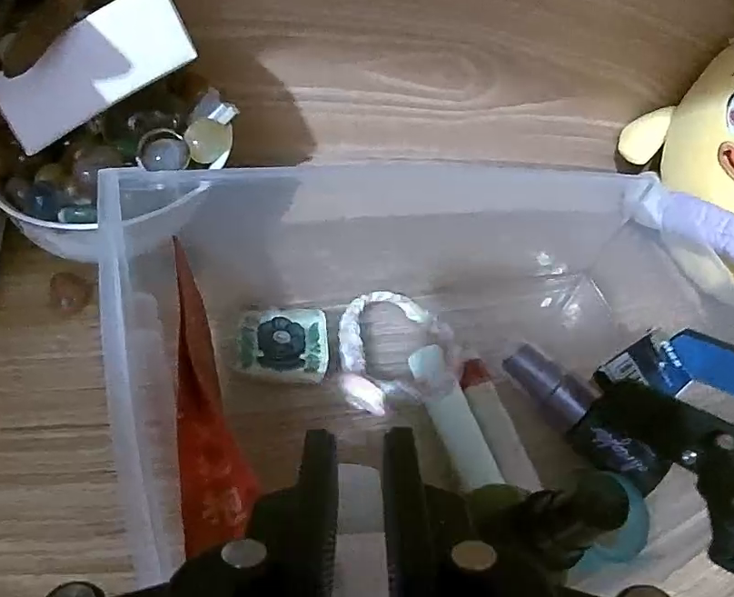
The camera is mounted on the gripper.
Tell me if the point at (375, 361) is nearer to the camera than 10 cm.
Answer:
No.
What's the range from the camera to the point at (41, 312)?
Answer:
20.7 cm.
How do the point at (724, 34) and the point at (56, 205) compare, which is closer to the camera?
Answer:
The point at (56, 205).
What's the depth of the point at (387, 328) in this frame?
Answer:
25.0 cm.
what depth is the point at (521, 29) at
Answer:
28.3 cm.
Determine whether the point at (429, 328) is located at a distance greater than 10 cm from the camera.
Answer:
Yes.
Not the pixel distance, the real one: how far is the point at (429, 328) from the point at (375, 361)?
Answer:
3.4 cm.
